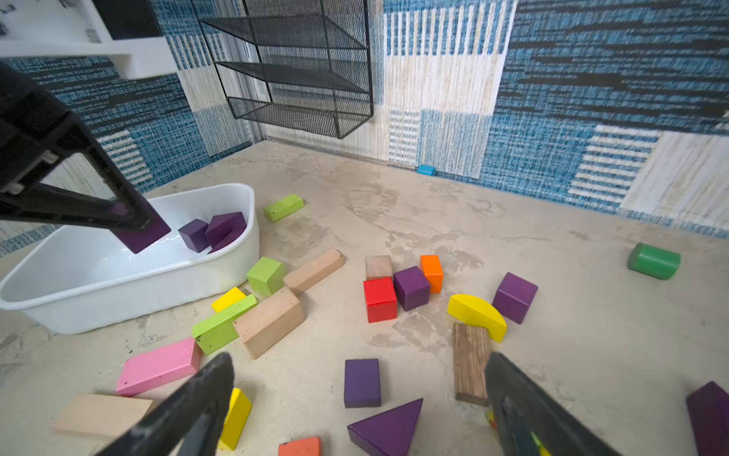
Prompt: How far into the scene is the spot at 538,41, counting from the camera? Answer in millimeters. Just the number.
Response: 366

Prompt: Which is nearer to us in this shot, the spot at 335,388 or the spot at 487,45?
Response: spot at 335,388

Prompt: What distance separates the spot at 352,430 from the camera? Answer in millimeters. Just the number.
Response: 178

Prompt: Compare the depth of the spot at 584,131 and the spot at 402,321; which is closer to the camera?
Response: spot at 402,321

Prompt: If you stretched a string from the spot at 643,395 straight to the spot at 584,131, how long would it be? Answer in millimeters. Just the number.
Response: 333

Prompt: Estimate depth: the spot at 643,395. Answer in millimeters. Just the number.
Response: 204

